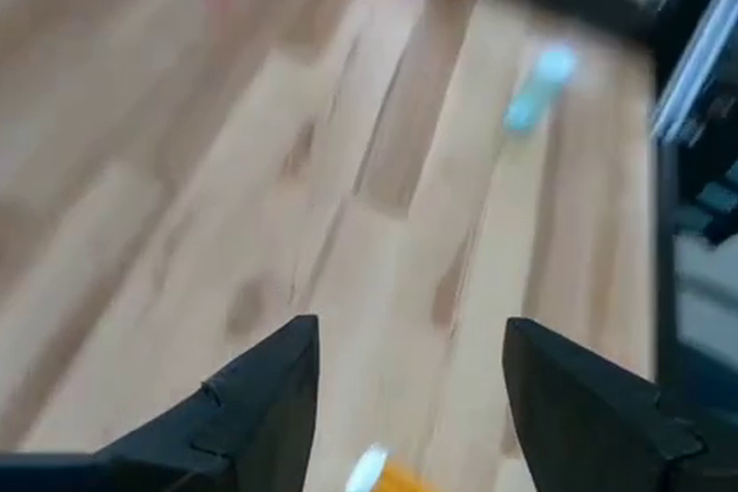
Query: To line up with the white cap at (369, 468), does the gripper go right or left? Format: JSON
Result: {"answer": "left"}
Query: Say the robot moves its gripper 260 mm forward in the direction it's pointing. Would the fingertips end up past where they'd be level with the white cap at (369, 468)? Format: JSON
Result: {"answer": true}
